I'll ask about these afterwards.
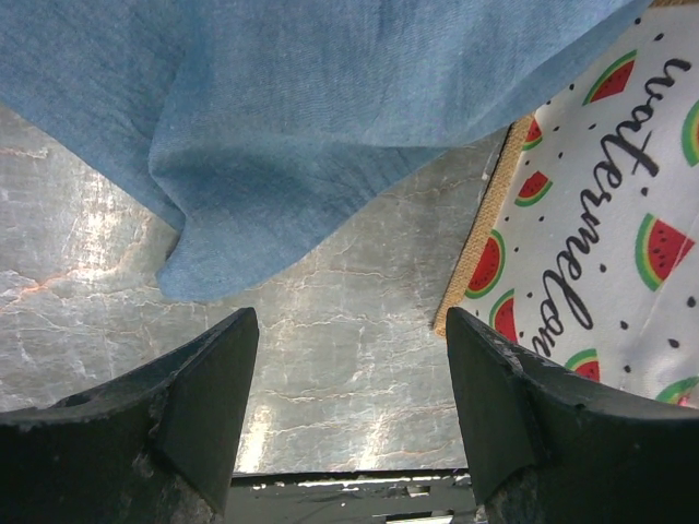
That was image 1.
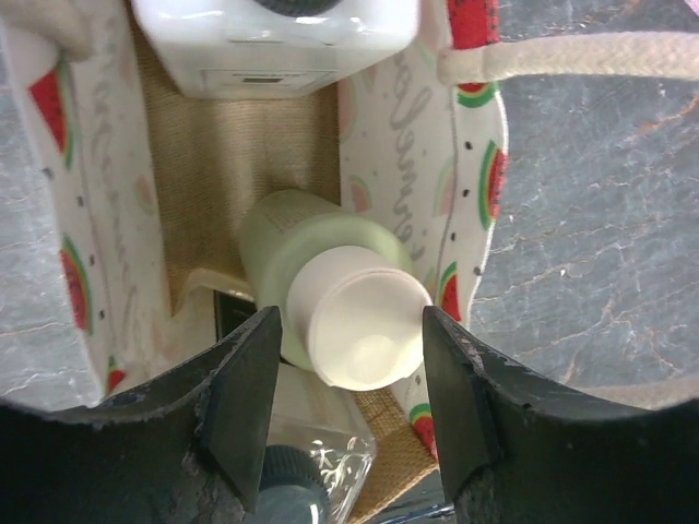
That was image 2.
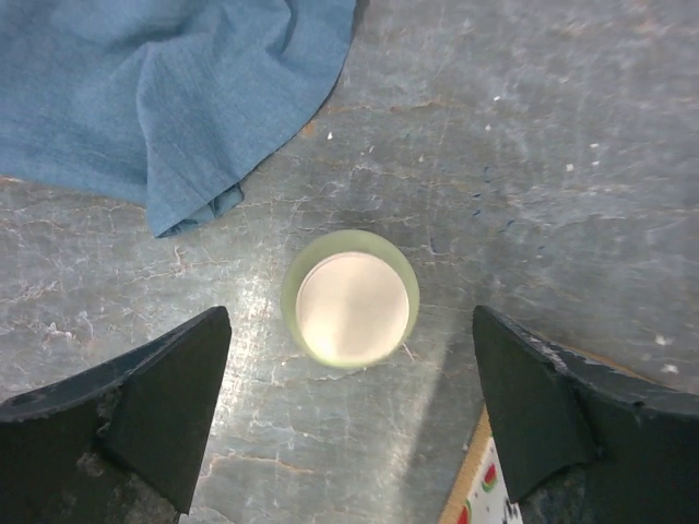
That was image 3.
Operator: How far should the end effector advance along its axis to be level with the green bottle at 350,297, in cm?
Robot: About 3.5 cm along the axis.
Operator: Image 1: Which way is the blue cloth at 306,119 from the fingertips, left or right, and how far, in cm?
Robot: 1.8 cm to the left, more or less.
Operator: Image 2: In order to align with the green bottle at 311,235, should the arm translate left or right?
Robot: Left for the green bottle at 311,235.
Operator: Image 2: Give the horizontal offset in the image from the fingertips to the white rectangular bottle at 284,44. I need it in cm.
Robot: Looks like 1.6 cm to the left.
